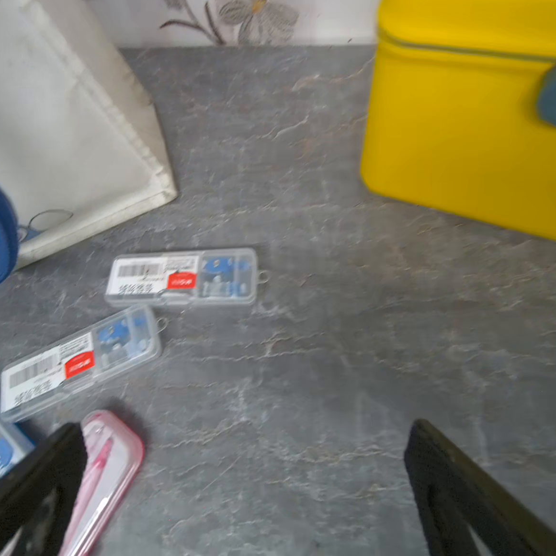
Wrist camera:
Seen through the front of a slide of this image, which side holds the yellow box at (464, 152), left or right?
right

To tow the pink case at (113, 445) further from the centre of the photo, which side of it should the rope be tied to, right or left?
left

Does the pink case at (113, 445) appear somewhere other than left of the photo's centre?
no

